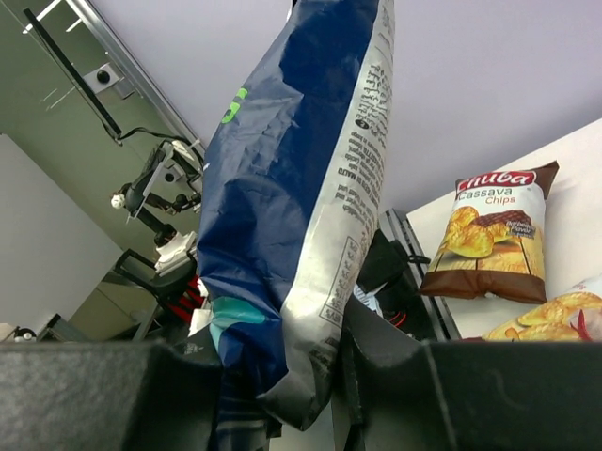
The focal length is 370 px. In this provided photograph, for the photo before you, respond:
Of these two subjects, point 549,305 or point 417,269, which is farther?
point 417,269

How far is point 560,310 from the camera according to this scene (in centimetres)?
38.6

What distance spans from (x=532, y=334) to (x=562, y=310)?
40mm

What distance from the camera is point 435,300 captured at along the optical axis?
1.924 ft

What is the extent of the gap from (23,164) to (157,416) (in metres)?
2.859

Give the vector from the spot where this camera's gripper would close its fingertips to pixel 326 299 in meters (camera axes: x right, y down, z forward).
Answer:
(0.007, -0.003, -0.063)

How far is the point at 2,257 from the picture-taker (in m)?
1.919

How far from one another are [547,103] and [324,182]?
852mm

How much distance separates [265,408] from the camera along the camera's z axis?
0.085 meters

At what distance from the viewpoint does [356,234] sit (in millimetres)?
94

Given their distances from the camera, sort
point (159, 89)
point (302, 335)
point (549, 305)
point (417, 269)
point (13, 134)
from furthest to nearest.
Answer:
point (13, 134) > point (159, 89) > point (417, 269) > point (549, 305) > point (302, 335)

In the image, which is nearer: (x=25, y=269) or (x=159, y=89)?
(x=159, y=89)

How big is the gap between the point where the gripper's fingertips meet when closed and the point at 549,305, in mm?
372

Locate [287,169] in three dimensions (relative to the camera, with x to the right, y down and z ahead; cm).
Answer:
(-0.4, -1.5, 8.9)

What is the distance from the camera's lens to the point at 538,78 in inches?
28.26

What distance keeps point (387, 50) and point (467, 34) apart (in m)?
0.712

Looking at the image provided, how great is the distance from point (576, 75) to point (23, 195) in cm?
265.9

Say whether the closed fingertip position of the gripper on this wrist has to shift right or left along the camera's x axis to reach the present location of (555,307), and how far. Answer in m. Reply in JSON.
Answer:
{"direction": "right", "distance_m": 0.271}

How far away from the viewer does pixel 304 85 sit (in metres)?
0.095

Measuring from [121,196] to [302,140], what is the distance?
4.566ft

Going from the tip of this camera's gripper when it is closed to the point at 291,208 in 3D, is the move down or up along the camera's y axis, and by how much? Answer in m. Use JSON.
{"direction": "up", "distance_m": 0.024}

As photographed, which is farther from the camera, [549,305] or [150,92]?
[150,92]

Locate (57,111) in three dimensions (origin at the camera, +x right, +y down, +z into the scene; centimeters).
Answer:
(-148.4, -71.2, 218.8)

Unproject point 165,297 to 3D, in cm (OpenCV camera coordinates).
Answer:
(-68.0, 33.0, 178.7)

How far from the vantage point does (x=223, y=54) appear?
0.709m

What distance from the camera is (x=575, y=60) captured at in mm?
701

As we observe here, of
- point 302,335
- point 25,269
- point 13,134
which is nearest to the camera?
point 302,335
